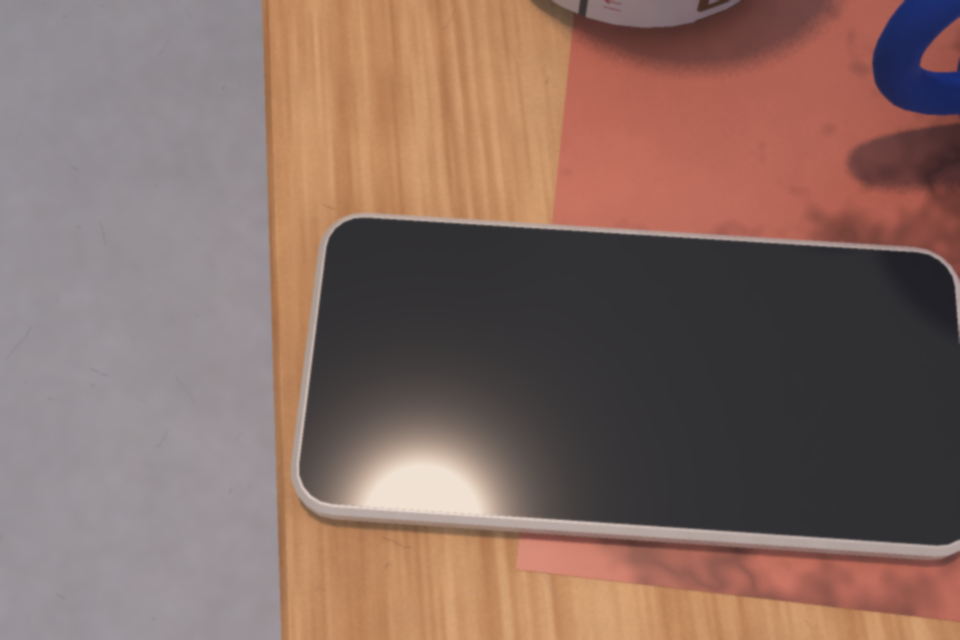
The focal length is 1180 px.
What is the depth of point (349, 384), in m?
0.263
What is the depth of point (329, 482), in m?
0.255
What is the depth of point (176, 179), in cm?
108.0
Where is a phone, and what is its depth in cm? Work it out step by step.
Pixel: (633, 386)
Edge pixels: (623, 538), (643, 230)
Size in the image = √((643 − 623)² + (538 − 230)²) = 309 px
Real size ≈ 7.2 cm
Distance = focal length × real size / size in the image = 1180 × 7.2 / 309 = 27.5 cm
